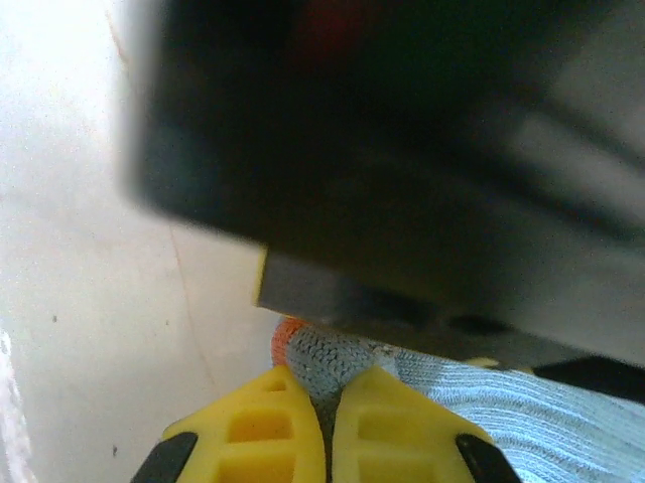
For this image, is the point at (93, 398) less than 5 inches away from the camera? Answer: Yes.
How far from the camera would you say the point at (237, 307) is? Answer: 4.2 inches.
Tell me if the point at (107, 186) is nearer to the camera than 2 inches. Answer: No.
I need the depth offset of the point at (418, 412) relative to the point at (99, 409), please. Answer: -1.0 inches.
